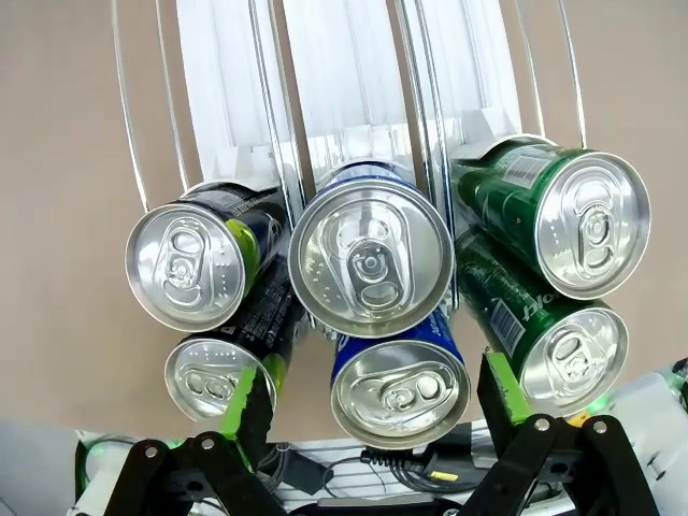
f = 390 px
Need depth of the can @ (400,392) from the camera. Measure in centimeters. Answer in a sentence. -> From the lens, the can @ (400,392) is about 13.2 cm away.
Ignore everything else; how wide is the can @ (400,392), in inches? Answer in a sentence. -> To grasp the can @ (400,392), the gripper must open about 1.9 in.
